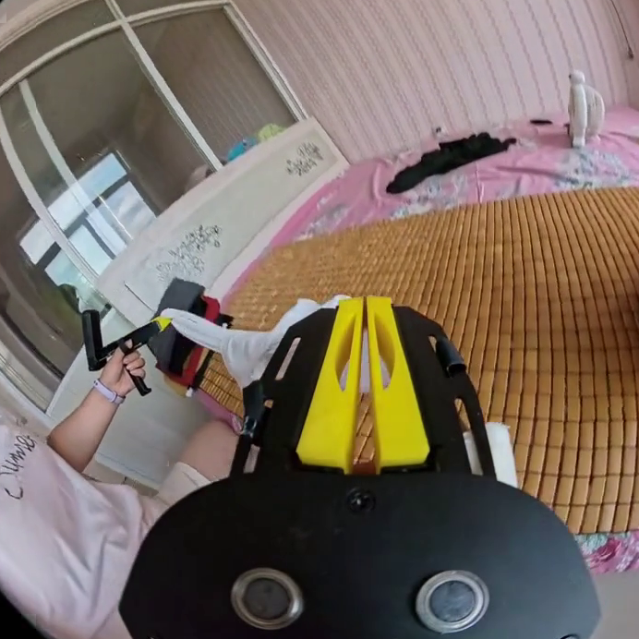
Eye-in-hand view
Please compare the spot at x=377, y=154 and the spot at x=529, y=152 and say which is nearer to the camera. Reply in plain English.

Comparing how far the spot at x=377, y=154 and the spot at x=529, y=152 are from the camera, the nearer is the spot at x=529, y=152.

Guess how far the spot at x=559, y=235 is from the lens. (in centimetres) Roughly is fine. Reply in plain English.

Looking through the camera, the spot at x=559, y=235 is about 44 centimeters away.

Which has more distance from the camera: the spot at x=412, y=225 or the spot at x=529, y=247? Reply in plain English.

Comparing the spot at x=412, y=225 and the spot at x=529, y=247, the more distant object is the spot at x=412, y=225.

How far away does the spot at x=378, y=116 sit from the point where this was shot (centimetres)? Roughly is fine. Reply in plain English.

The spot at x=378, y=116 sits 157 centimeters from the camera.

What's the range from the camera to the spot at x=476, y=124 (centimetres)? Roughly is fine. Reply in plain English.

Looking through the camera, the spot at x=476, y=124 is about 123 centimeters away.

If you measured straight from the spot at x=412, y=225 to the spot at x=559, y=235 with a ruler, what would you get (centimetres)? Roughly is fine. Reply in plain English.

The actual distance between the spot at x=412, y=225 and the spot at x=559, y=235 is close to 52 centimeters.

